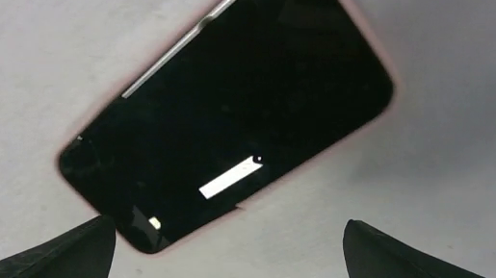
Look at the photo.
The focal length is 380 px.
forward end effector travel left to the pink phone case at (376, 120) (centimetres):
4
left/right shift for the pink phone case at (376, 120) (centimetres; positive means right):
6
